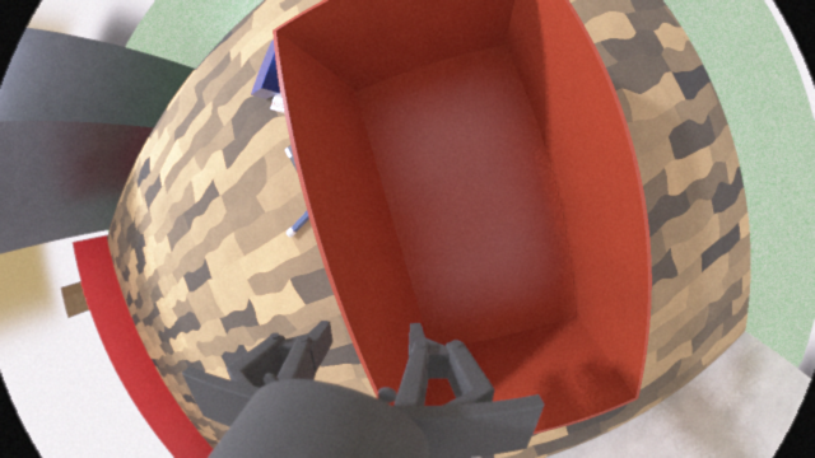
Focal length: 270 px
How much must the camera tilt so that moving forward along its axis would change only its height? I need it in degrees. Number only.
15
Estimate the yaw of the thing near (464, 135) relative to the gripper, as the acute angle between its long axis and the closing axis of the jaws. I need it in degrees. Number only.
75
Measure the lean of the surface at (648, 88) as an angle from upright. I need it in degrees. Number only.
90
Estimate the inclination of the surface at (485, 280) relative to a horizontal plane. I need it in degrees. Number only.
0
